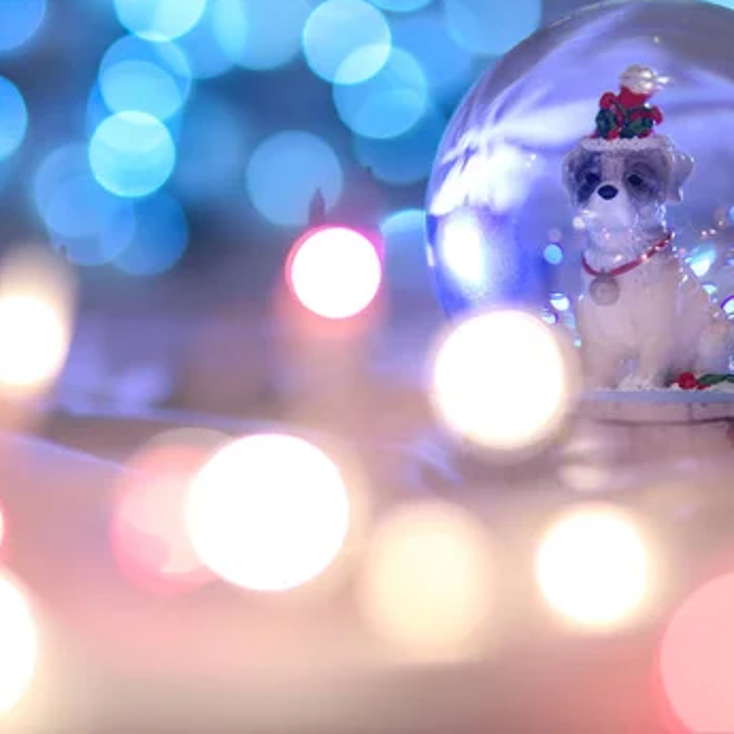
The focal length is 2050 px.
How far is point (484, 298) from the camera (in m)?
0.30
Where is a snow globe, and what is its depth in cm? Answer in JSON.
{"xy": [649, 218], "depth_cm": 28.7}
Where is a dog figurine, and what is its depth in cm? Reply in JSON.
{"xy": [641, 254], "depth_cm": 28.7}
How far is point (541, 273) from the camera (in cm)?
29.8
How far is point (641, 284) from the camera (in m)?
0.29
